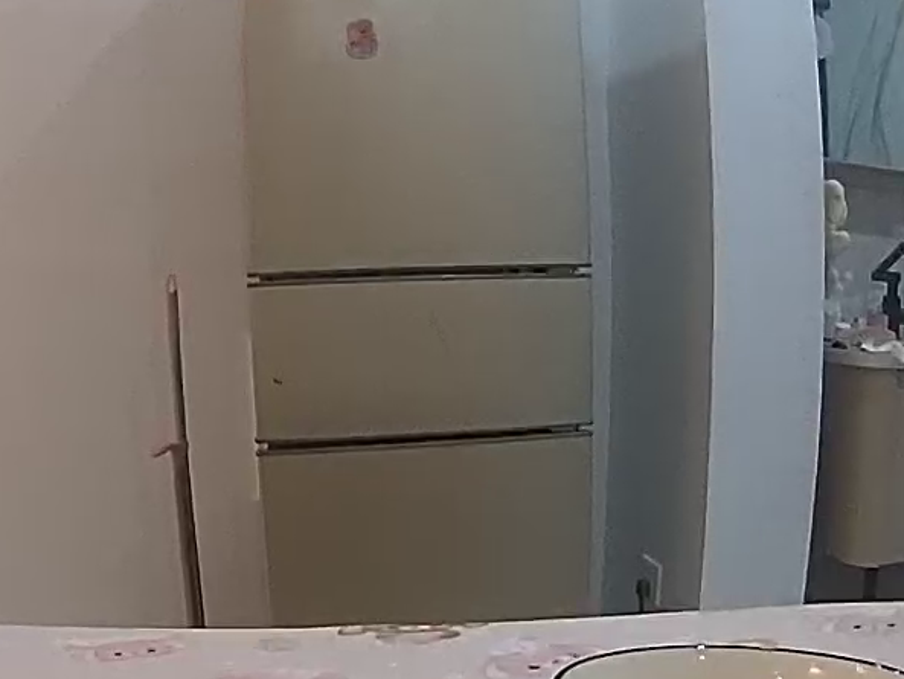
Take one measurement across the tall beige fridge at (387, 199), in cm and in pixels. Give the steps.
Real size ≈ 50.3 cm
Edges: (251, 203), (586, 195)
Size in the image = sqrt((586 - 251)^2 + (203 - 195)^2) = 335 px
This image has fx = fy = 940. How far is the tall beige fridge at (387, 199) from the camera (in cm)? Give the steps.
Depth = focal length * real size / size in the image = 940 * 50.3 / 335 = 141.1 cm
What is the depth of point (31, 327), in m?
1.746
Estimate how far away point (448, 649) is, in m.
0.583
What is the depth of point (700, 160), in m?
1.508
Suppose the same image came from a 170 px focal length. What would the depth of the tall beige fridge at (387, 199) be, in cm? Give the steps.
Depth = focal length * real size / size in the image = 170 * 50.3 / 335 = 25.5 cm
